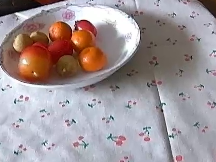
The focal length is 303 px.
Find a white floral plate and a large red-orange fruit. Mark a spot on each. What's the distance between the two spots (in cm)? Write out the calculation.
White floral plate: pixel (121, 33), depth ≈ 39.1 cm
Large red-orange fruit: pixel (34, 62), depth ≈ 33.8 cm
Difference in the image plane ≈ 12.1 cm
Depth difference = 39.1 − 33.8 = 5.3 cm
Total distance = √(difference in the image plane² + depth difference²) = √(12.1² + 5.3²) = 13.2 cm
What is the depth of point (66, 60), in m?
0.35
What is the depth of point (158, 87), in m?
0.34
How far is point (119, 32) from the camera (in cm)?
39.2
